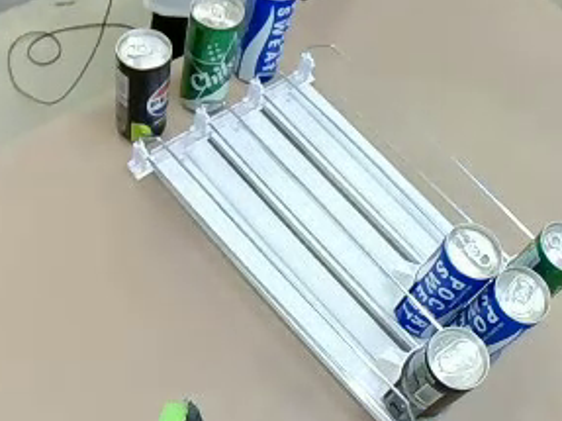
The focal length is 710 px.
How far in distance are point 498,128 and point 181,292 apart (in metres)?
0.446

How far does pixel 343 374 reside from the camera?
62.8 centimetres

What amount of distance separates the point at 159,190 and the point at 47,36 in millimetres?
1416

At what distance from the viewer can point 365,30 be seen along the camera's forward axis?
0.879m

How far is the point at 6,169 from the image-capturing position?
673 mm

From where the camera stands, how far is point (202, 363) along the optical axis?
2.020 feet

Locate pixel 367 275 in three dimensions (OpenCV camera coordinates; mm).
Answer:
(84, 63, 688)

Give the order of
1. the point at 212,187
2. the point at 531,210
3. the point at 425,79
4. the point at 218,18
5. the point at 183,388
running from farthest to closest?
the point at 425,79, the point at 531,210, the point at 212,187, the point at 218,18, the point at 183,388

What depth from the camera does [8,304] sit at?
604mm

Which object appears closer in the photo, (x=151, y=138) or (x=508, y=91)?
(x=151, y=138)

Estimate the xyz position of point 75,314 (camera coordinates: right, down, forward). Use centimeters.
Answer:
(-18.5, 9.2, 61.4)

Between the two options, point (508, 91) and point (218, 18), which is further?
point (508, 91)

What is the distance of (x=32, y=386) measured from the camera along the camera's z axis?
0.572 m

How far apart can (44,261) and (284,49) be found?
0.382 meters

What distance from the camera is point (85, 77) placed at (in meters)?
1.858

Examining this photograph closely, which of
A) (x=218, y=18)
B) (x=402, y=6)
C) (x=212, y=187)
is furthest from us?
(x=402, y=6)

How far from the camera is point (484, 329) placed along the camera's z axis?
57.3cm

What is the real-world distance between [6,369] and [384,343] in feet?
1.127

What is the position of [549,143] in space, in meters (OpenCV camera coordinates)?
(0.337, -0.085, 0.849)

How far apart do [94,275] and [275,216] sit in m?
0.186

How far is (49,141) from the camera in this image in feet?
2.290

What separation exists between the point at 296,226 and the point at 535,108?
389 mm

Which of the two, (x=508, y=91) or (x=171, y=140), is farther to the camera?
(x=508, y=91)
